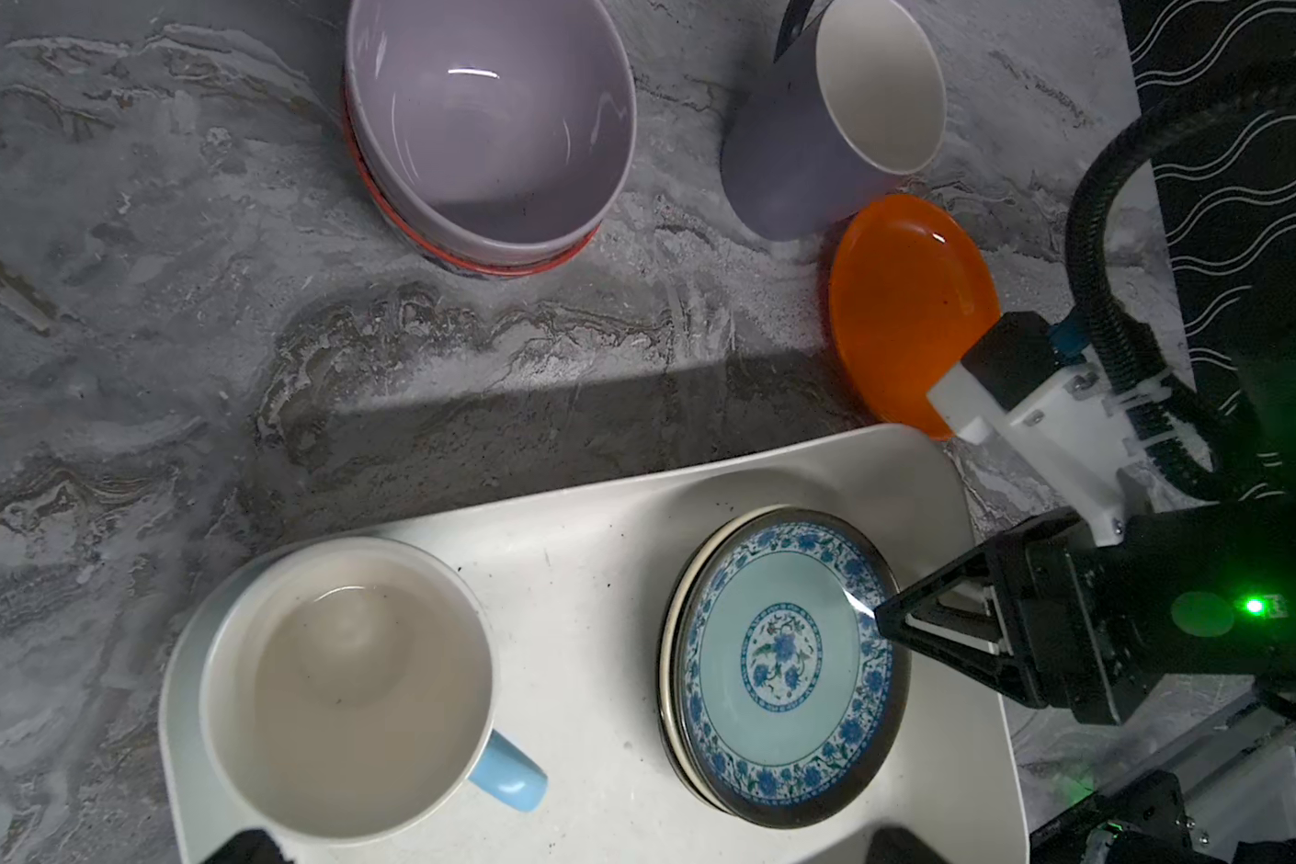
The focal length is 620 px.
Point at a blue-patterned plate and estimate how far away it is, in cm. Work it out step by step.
Pixel: (790, 683)
Edges: (772, 510), (801, 825)
Size in pixels = √((801 − 772)² + (825 − 510)²) = 316 px
True size ≈ 15.1 cm
Depth = focal length × true size / size in pixels = 620 × 15.1 / 316 = 29.6 cm
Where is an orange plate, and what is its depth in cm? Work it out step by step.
Pixel: (913, 289)
Edges: (868, 406), (946, 213)
Size in pixels = √((946 − 868)² + (406 − 213)²) = 208 px
True size ≈ 14.4 cm
Depth = focal length × true size / size in pixels = 620 × 14.4 / 208 = 42.9 cm
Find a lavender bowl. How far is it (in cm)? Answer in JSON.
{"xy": [490, 85], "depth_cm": 28.5}
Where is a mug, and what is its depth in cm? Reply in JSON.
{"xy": [348, 676], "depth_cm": 26.8}
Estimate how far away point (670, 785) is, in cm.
33.0
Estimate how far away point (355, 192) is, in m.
0.294
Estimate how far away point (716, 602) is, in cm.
31.0
